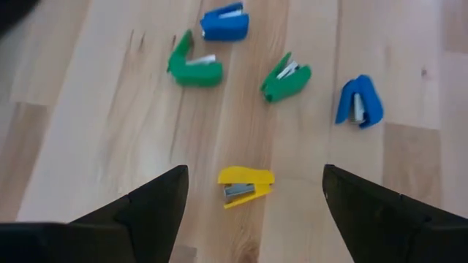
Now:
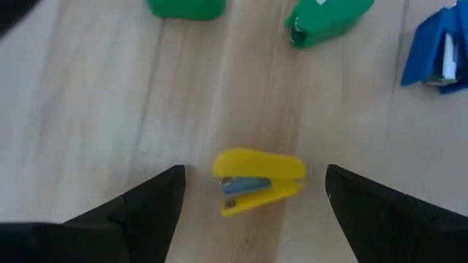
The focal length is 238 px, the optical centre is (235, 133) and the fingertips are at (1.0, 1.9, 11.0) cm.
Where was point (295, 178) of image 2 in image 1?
[268, 183]
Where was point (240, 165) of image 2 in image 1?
[234, 176]
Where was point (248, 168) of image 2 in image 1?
[239, 177]
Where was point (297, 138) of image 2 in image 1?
[271, 157]
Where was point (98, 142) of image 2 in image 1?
[142, 168]
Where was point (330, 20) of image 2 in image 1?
[286, 88]
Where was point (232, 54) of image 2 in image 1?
[227, 107]
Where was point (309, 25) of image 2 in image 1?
[273, 91]
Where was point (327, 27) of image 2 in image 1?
[284, 92]
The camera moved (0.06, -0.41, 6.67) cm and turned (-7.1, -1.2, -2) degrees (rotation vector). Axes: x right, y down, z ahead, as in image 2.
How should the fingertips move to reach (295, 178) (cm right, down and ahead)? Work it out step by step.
Match in image 1: (268, 183)
Lens distortion: small
Corrected for the turn = (268, 183) rotated by (7.1, 1.2, 2) degrees = (271, 154)
Parallax in x = 271 - 295 = -24 px
Pixels from centre = 271 - 235 = 36 px
Depth = (focal length × move right - pixels from centre × move ahead) / parallax = (238 × 0.06 - 36 × 6.67) / (-24) = (14.28 - 240.12) / (-24) = -225.84 / (-24) = 9.4 cm
Right of the camera = (x - centre x) × depth / focal length = (295 - 235) × 9.4 / 238 = 2.4 cm
Down from the camera = (y - centre y) × depth / focal length = (178 - 133) × 9.4 / 238 = 1.8 cm
From the fingertips = (right, down, depth) - fingertips = (2.4, 1.8, 9.4) - (1.0, 1.9, 11.0) = (1.4, -0.1, -1.6) cm
Between the fingers? yes
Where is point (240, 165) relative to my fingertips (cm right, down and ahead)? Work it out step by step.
Match in image 1: (234, 176)
Lens distortion: small
Corrected for the turn = (234, 176) rotated by (7.1, 1.2, 2) degrees = (238, 146)
Parallax in y = 146 - 165 = -19 px
Pixels from centre = 146 - 133 = 13 px
Depth = (focal length × move down - pixels from centre × move ahead) / parallax = (238 × (-0.41) - 13 × 6.67) / (-19) = (-97.58 - 86.71) / (-19) = -184.29 / (-19) = 9.7 cm
Right of the camera = (x - centre x) × depth / focal length = (240 - 235) × 9.7 / 238 = 0.2 cm
Down from the camera = (y - centre y) × depth / focal length = (165 - 133) × 9.7 / 238 = 1.3 cm
From the fingertips = (right, down, depth) - fingertips = (0.2, 1.3, 9.7) - (1.0, 1.9, 11.0) = (-0.8, -0.6, -1.3) cm
Between the fingers? maybe
